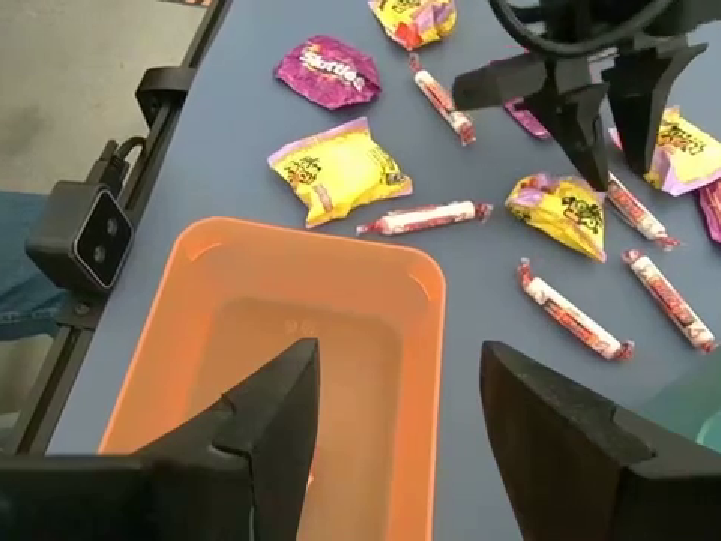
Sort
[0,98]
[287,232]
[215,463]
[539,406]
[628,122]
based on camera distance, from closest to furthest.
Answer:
[215,463]
[539,406]
[287,232]
[628,122]
[0,98]

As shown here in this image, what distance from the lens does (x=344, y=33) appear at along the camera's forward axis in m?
0.410

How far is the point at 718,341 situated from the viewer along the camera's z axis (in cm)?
30.2

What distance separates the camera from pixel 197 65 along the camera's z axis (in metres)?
0.382

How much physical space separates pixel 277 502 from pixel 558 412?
0.044 m

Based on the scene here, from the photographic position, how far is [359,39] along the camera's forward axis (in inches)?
16.04

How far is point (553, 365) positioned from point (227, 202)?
224 millimetres

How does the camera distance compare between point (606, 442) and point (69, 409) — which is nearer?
point (606, 442)

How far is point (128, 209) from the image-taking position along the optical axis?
30.4 cm

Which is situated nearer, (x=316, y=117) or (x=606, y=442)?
(x=606, y=442)

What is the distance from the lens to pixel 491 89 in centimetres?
25.9

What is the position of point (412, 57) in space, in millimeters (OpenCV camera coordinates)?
(42, -171, 390)

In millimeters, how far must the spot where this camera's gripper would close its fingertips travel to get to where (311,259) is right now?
142

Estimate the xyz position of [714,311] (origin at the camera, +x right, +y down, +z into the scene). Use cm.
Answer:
(23.0, 2.7, 31.2)

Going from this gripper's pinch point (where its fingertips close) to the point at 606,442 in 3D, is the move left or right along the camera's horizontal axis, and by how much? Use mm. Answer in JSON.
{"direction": "right", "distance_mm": 21}

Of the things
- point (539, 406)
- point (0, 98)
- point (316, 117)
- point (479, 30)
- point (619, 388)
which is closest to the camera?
point (539, 406)

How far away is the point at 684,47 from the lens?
275 mm

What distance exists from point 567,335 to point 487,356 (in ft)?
0.706

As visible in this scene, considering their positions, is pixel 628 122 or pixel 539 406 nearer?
pixel 539 406

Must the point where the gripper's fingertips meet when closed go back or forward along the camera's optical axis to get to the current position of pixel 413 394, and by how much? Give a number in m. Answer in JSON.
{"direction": "forward", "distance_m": 0.129}

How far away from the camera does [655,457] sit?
0.194ft

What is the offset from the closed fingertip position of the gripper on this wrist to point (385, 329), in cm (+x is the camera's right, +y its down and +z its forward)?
(0.3, 1.5, 17.0)

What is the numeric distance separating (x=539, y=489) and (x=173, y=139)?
32.6 centimetres

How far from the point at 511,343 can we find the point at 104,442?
8.44 inches

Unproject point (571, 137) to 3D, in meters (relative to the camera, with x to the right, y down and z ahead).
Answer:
(0.133, -0.084, 0.304)

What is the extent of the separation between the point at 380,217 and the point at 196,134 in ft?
0.465

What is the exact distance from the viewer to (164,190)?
0.313 meters
